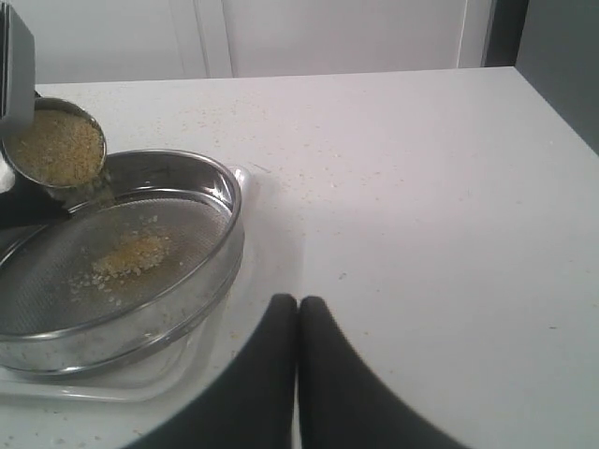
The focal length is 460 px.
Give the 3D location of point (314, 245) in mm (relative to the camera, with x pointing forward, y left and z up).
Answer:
(398, -13, -35)

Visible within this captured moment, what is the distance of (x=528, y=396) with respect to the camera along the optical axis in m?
0.278

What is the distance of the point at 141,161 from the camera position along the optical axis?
0.413m

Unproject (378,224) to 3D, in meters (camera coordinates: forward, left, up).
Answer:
(0.415, -0.072, -0.018)

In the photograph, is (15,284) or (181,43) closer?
(15,284)

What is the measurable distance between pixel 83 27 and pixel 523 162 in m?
0.694

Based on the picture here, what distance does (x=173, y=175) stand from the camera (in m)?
0.422

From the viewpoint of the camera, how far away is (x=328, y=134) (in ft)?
1.822

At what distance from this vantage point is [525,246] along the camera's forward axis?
14.93 inches

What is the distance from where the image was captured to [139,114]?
63.7 cm

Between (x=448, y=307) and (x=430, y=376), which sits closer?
(x=430, y=376)

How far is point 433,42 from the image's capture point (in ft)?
2.519

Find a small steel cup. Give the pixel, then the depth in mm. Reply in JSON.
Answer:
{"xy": [56, 144], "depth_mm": 310}

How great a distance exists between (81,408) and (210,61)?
623 millimetres

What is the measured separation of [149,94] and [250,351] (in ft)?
2.205

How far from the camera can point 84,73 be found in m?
0.810

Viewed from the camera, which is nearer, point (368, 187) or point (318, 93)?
point (368, 187)

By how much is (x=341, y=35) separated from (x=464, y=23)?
0.652 ft
